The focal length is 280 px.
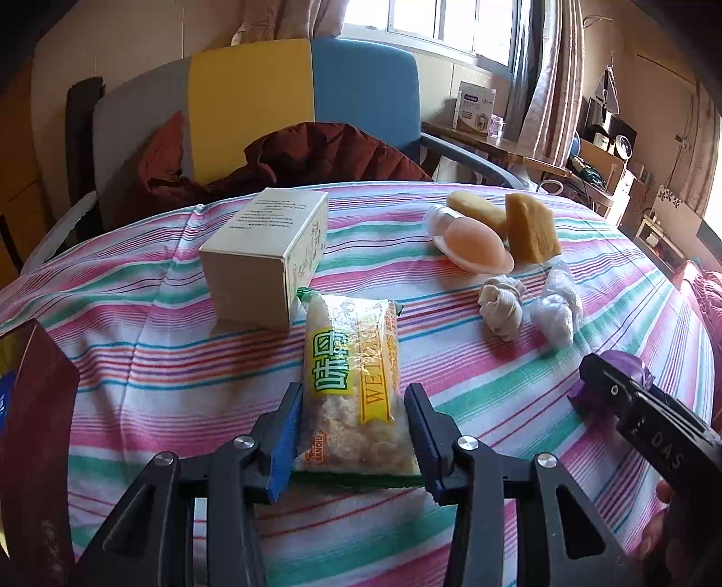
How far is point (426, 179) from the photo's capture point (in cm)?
48.5

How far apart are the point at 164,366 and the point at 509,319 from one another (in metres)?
0.21

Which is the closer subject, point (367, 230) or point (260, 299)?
point (260, 299)

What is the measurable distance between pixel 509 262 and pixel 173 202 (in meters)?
0.57

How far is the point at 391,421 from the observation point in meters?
0.10

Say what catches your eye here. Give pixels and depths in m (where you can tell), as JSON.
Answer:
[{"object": "red jacket", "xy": [315, 153], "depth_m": 0.441}, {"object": "dark red box", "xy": [35, 428]}, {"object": "clear snack packet", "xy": [352, 375]}, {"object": "knotted cloth", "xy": [501, 307], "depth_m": 0.157}, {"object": "beige carton", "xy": [266, 252], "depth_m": 0.124}, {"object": "striped bedcloth", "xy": [180, 361], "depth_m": 0.137}]

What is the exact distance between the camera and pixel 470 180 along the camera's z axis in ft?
4.48

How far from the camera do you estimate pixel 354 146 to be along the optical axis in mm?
443

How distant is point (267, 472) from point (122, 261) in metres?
0.27

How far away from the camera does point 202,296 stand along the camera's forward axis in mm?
176

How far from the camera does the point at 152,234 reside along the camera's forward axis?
23.9cm

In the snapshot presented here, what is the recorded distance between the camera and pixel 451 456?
6.9 centimetres

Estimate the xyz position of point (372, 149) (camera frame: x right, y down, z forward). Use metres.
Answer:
(0.034, -0.312, 0.455)

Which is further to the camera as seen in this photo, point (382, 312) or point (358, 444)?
point (382, 312)

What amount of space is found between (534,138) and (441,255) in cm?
151.5

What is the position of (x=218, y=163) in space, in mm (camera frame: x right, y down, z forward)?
(-398, -443, 649)

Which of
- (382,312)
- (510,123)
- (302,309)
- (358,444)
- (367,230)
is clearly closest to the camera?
(358,444)

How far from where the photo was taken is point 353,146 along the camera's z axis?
0.44 metres
